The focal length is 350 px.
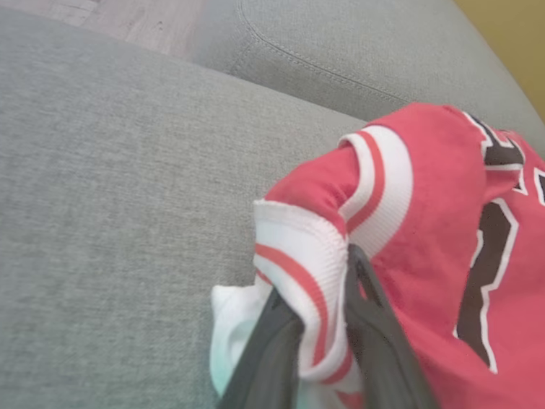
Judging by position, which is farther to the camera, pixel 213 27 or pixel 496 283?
pixel 213 27

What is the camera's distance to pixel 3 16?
8.20 inches

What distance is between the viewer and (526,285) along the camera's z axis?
0.422 ft

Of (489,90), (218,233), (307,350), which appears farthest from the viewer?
(489,90)

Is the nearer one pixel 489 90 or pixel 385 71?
pixel 385 71

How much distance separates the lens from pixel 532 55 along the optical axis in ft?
2.176

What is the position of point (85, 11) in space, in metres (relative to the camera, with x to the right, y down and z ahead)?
(-0.433, -0.450, 0.904)

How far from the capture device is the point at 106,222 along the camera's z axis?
0.435ft

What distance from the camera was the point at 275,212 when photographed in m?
0.096

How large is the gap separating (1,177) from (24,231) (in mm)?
26

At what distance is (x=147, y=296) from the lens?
4.67 inches

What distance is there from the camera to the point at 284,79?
0.391 metres

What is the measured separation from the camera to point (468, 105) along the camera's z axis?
44.7 centimetres

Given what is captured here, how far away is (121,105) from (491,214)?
6.82 inches

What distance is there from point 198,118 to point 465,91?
0.415 meters

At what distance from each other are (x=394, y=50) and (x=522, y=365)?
41.8cm

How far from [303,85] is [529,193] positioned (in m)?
0.297

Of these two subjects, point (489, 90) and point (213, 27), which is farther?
point (489, 90)

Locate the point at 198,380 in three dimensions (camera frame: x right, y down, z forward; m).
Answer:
(-0.022, 0.053, 0.106)

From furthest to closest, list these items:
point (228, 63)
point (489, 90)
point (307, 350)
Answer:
point (489, 90) → point (228, 63) → point (307, 350)

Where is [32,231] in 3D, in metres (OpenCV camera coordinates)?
(-0.076, 0.009, 0.123)

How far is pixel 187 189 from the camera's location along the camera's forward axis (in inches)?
6.07

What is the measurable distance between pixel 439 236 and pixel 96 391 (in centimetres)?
10.6
